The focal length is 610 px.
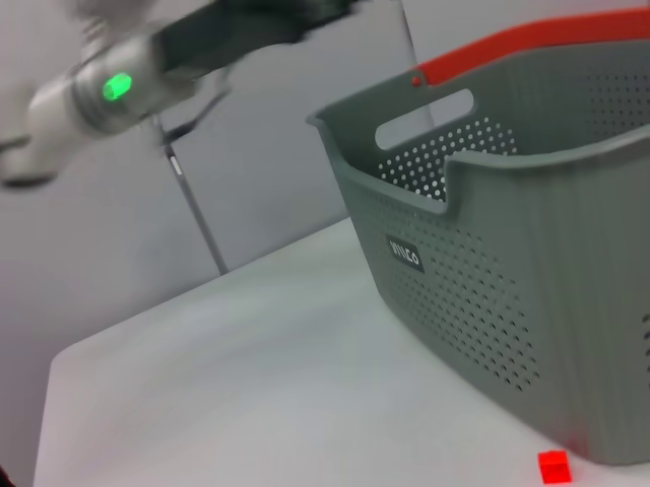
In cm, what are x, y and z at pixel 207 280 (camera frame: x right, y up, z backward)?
(-17.2, -4.8, -85.6)

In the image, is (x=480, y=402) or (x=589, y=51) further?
(x=589, y=51)

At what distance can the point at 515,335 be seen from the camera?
0.36 meters

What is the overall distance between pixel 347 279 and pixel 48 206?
0.38 meters

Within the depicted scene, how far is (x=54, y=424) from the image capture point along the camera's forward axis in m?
0.63

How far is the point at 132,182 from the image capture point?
2.578ft

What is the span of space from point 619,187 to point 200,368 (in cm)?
47.3

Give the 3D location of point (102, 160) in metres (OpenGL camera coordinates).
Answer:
(-0.284, 0.106, -0.766)

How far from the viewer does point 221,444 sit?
20.01 inches

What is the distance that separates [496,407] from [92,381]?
0.46 metres

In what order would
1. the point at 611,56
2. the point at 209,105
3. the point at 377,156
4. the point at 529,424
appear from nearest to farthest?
the point at 529,424 → the point at 611,56 → the point at 377,156 → the point at 209,105

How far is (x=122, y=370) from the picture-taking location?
69.3cm

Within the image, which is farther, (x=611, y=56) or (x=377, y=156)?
(x=377, y=156)

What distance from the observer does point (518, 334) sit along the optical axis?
0.35 meters

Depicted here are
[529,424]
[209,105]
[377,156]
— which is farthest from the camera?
[209,105]

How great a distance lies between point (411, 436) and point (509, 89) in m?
0.38

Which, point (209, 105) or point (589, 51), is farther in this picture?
point (209, 105)

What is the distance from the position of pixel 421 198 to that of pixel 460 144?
0.926 feet

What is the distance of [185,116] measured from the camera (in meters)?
0.78

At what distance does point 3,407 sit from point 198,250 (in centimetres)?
32.8

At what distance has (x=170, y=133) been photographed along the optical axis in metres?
0.78

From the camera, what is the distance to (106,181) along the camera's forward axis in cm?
77.5

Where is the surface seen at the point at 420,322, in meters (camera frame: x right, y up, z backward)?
(0.073, -0.062, -0.501)
